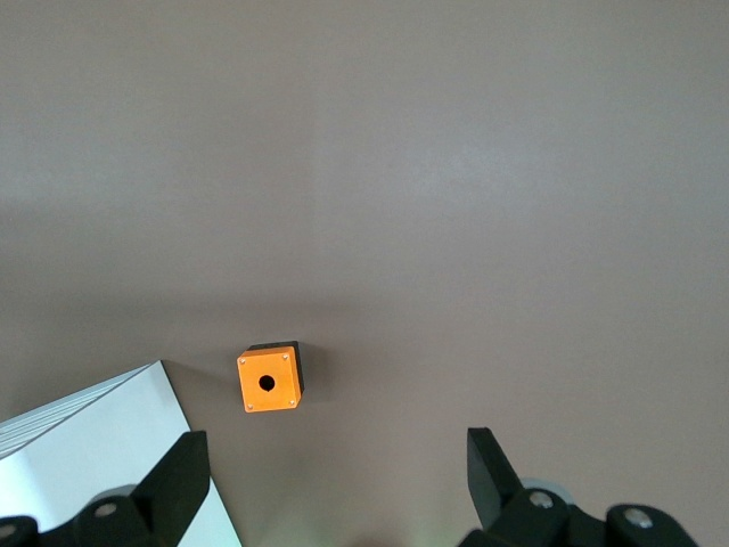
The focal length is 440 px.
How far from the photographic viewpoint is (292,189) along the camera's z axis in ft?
2.034

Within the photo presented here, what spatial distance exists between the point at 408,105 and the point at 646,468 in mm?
633

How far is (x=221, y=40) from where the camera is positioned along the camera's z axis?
59.9cm

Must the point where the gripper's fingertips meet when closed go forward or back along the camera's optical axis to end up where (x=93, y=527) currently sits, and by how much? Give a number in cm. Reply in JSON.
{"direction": "back", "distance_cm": 6.6}

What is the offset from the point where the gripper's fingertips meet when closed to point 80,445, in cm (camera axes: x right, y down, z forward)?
(-28.4, 11.5, 28.4)

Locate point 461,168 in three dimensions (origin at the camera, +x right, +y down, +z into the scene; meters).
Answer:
(0.131, -0.148, 0.607)

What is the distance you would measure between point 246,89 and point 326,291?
301 mm

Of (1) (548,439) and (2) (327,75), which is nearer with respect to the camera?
(2) (327,75)

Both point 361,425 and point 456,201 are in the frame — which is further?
point 361,425

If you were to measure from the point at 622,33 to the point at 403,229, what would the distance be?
386 mm

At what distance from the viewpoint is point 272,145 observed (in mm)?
614

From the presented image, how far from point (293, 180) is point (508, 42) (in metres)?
0.344

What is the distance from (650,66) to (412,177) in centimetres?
34.6

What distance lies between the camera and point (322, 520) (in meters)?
0.680

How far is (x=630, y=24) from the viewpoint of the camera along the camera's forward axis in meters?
0.575

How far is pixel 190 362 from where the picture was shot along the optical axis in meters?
0.656

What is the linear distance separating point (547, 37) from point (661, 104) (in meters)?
0.178

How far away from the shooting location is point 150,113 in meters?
0.615

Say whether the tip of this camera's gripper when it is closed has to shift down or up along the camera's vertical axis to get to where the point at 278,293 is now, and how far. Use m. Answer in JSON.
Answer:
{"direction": "up", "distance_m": 0.034}

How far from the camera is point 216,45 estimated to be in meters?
0.600

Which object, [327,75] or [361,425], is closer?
[327,75]

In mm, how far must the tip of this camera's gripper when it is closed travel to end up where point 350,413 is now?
514

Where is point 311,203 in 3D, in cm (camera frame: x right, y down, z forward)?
(-7.8, -10.1, 62.1)

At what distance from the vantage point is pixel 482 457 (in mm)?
128

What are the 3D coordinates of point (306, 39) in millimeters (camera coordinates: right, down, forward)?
(-81, -320, 594)
